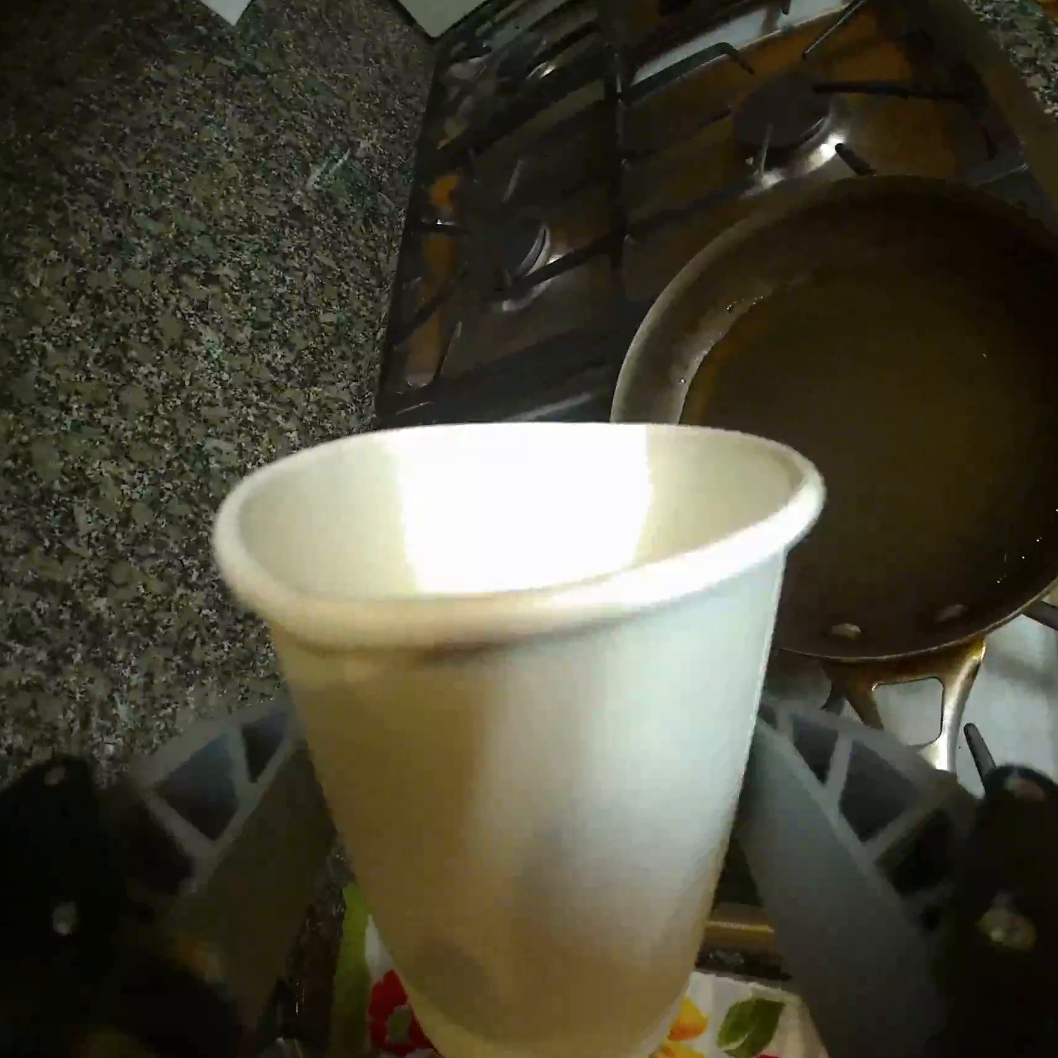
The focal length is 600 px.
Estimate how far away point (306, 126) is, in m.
0.568
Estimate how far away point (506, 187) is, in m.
0.499
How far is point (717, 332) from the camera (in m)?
0.295
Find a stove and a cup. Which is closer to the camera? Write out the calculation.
Stove: at (686, 72), depth ≈ 41.1 cm
Cup: at (517, 618), depth ≈ 5.1 cm
Compare the depths: 5.1 < 41.1
Closer to the camera: cup
